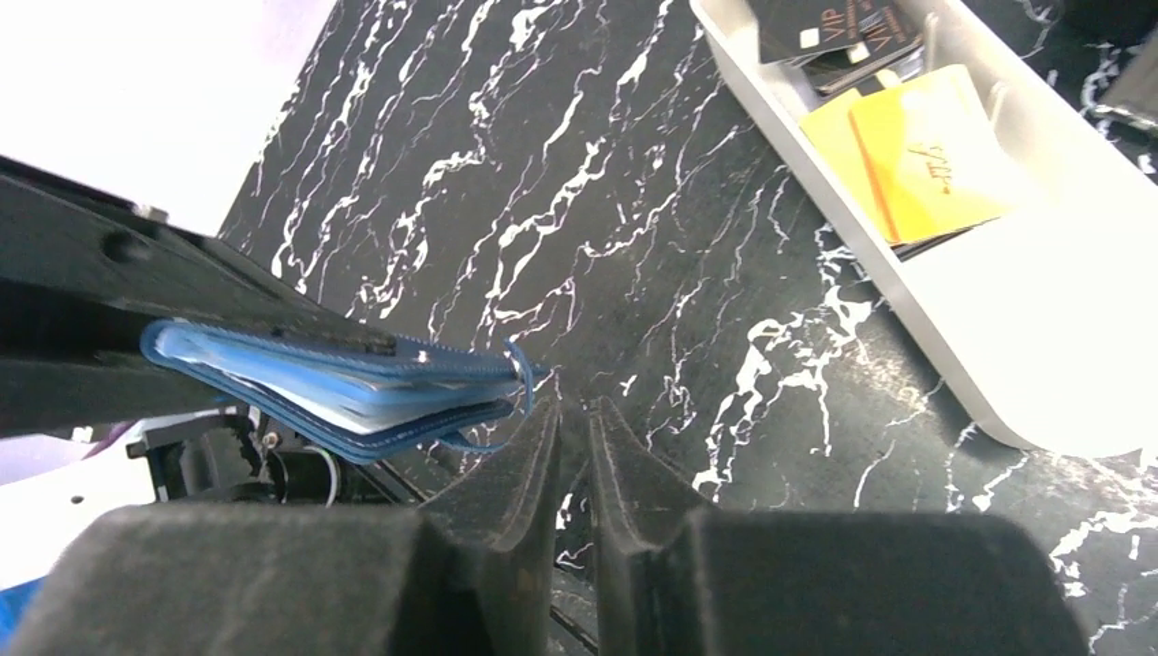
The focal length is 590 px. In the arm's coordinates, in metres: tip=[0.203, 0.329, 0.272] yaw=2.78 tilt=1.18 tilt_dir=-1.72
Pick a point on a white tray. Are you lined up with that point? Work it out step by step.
White tray: at (1023, 301)
Where the gripper would land if it went straight down: (741, 452)
Error right in the picture ≈ 0.160 m
Error up in the picture ≈ 0.077 m
Picture right, in the arm's axes = (cos(yaw), sin(yaw)) = (cos(2.78), sin(2.78)) = (-0.935, 0.354)
Picture up, in the arm's axes = (-sin(yaw), cos(yaw)) = (-0.354, -0.935)
Move = error right × picture right + error up × picture up = 0.160 × (-0.935, 0.354) + 0.077 × (-0.354, -0.935) = (-0.177, -0.015) m
Target = tip + move = (0.203, 0.329) + (-0.177, -0.015) = (0.026, 0.314) m
Length of the move = √((-0.177)² + (-0.015)²) = 0.178 m
Lined up (within 0.02 m)? 0.178 ≥ 0.02, so no
